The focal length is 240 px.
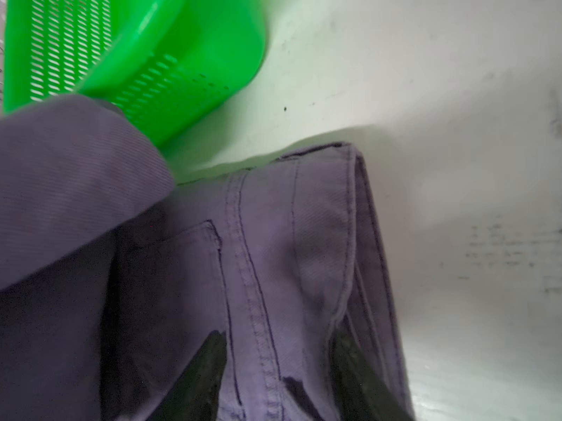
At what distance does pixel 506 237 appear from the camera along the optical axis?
109 mm

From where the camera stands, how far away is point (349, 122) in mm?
149

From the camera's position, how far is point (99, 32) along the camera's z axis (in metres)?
0.277

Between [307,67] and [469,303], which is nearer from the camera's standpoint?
[469,303]

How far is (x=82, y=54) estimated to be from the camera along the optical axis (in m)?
0.259

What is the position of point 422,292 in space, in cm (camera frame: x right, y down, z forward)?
(7.3, 3.9, 12.4)

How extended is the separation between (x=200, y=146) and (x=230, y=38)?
95 millimetres

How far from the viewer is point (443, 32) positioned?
12.7cm

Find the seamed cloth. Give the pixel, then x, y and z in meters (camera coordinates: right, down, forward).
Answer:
(271, 237), at (-0.005, 0.012, 0.117)

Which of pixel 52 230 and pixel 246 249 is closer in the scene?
pixel 52 230

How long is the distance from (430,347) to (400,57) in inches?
5.80

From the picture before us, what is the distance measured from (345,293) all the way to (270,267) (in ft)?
0.125

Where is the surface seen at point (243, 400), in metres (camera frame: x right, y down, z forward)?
(-0.019, 0.088, 0.117)

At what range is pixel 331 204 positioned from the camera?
0.106 meters

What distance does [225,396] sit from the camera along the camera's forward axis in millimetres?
122

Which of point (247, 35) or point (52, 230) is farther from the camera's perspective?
point (247, 35)

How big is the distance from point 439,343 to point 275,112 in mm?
165

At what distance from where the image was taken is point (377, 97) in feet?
0.463
